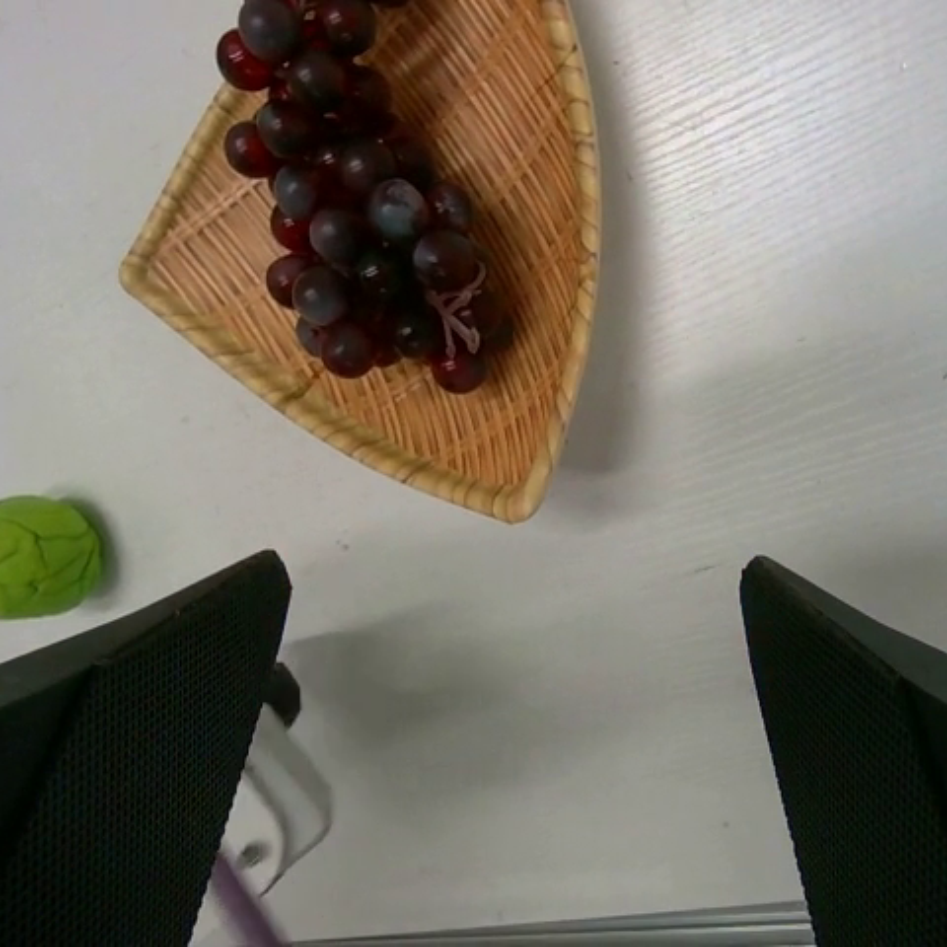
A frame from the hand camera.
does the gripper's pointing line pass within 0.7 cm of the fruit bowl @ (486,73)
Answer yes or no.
no

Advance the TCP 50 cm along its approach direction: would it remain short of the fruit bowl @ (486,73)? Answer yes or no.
no

